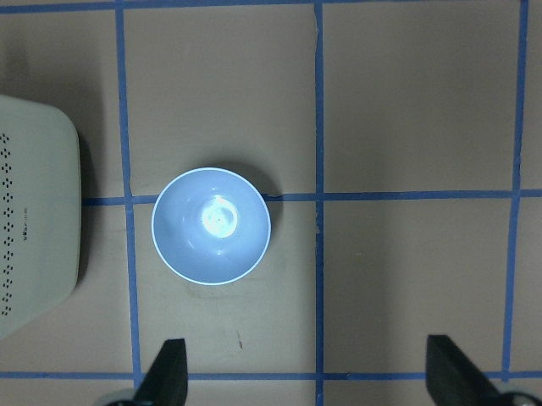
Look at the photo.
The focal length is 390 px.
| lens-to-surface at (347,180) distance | 48.2 cm |
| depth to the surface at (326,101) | 47.3 cm |
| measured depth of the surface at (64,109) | 48.1 cm |
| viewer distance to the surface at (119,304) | 50.7 cm |
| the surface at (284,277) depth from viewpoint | 49.9 cm |
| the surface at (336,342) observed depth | 50.5 cm |
